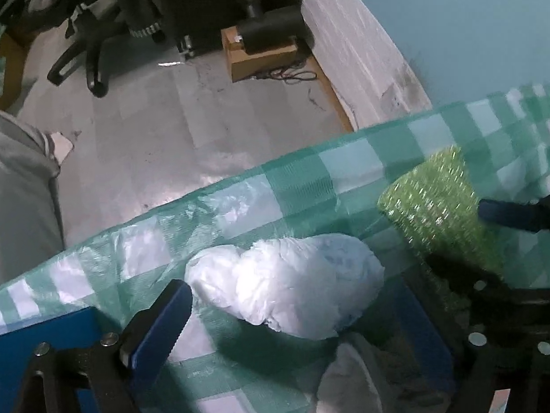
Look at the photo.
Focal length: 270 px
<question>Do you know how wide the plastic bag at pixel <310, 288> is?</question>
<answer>4.4 cm</answer>
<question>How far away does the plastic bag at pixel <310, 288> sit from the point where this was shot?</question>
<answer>11.3 cm</answer>
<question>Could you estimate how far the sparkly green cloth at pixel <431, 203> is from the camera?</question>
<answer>15.5 cm</answer>
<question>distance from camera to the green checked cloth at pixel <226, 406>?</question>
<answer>13.8 cm</answer>
